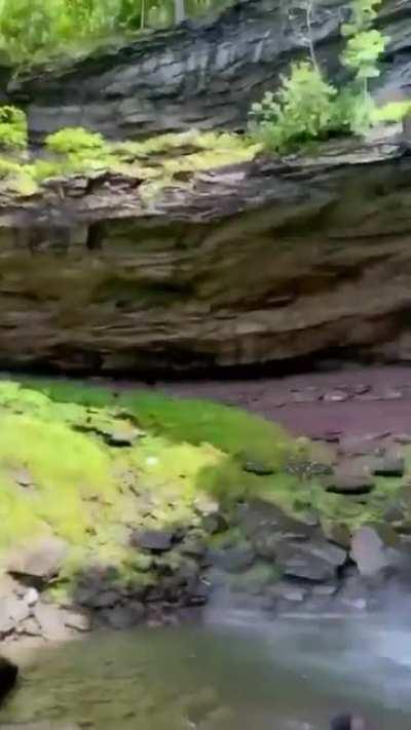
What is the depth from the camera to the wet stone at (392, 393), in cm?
1221.9
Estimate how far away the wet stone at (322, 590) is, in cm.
839.8
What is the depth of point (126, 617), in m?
8.062
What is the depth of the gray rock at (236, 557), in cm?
881.2
